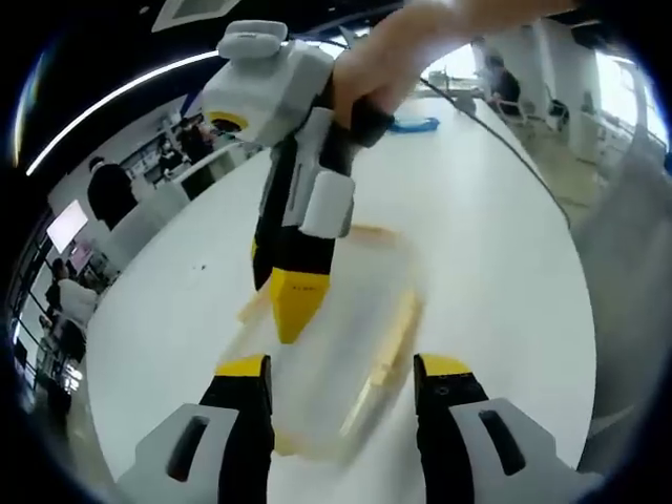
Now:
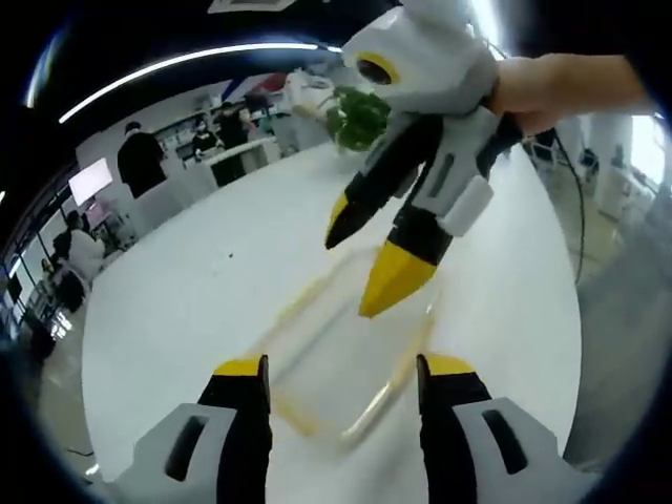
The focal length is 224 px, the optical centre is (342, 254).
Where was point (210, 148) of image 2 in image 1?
[177, 166]
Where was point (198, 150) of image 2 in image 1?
[167, 170]
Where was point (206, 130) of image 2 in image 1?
[171, 149]
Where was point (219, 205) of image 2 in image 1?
[192, 218]
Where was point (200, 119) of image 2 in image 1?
[163, 138]
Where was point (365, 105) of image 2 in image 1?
hidden
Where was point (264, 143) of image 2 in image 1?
[229, 149]
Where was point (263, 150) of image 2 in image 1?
[229, 156]
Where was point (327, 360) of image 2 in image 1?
[308, 359]
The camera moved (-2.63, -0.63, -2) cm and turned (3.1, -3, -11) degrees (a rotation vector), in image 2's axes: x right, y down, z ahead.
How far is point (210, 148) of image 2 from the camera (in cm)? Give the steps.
Same point in image 1: (177, 166)
Lens distortion: too large to triangulate
Estimated depth ≈ 266.6 cm
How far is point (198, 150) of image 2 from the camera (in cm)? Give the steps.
Same point in image 1: (167, 170)
Lens distortion: too large to triangulate
Estimated depth ≈ 259.0 cm
